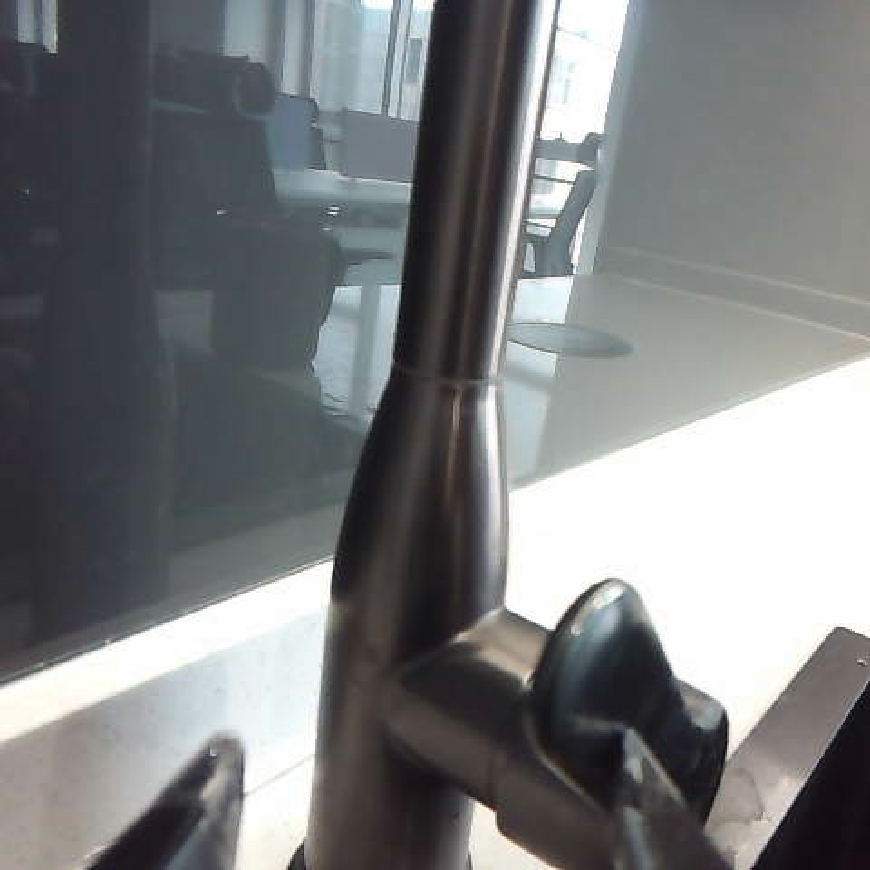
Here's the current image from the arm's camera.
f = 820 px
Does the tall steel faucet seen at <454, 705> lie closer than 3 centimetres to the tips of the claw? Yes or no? no
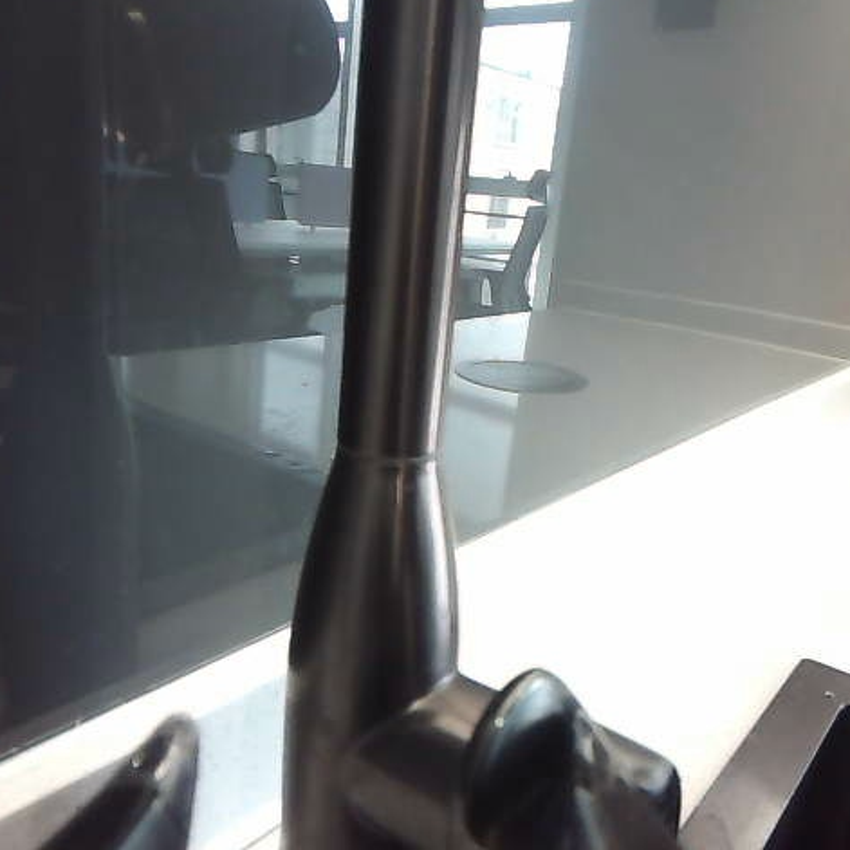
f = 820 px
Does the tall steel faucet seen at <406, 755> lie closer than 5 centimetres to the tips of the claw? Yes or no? no
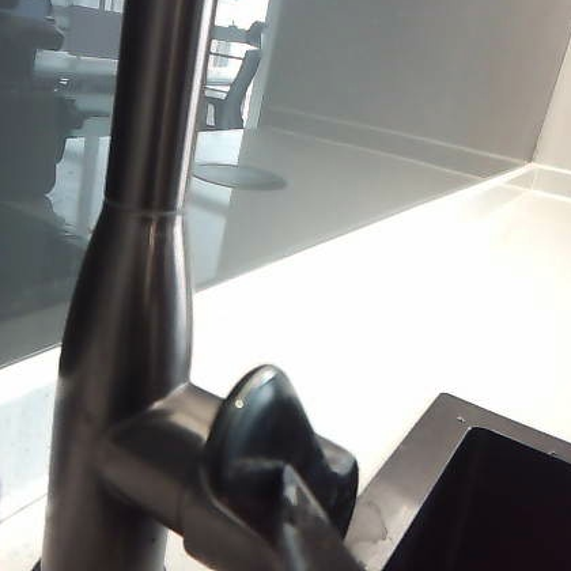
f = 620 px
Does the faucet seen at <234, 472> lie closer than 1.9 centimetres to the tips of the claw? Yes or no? no
